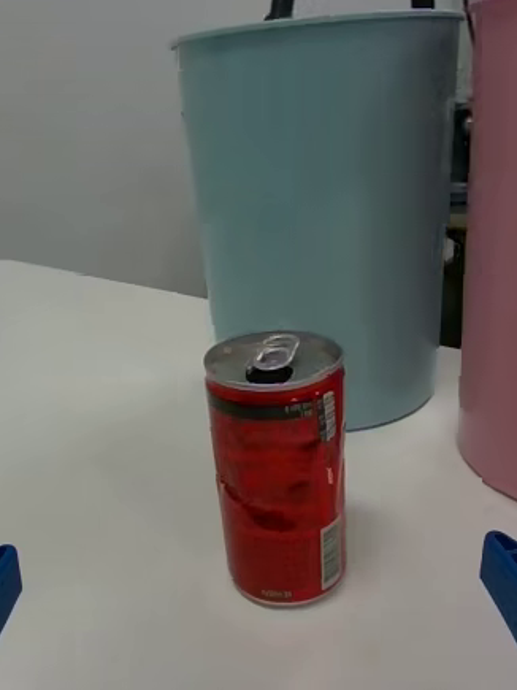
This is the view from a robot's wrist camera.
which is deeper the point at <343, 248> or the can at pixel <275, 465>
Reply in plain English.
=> Of the point at <343, 248> and the can at pixel <275, 465>, the one with the larger depth is the point at <343, 248>.
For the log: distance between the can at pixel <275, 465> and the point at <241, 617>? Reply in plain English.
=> The real-world distance between the can at pixel <275, 465> and the point at <241, 617> is approximately 73 millimetres.
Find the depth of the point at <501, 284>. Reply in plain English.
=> The range from the camera to the point at <501, 284> is 278 millimetres.
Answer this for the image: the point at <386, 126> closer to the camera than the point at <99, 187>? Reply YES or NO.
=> YES
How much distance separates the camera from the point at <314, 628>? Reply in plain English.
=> In camera coordinates, the point at <314, 628> has a depth of 238 millimetres.
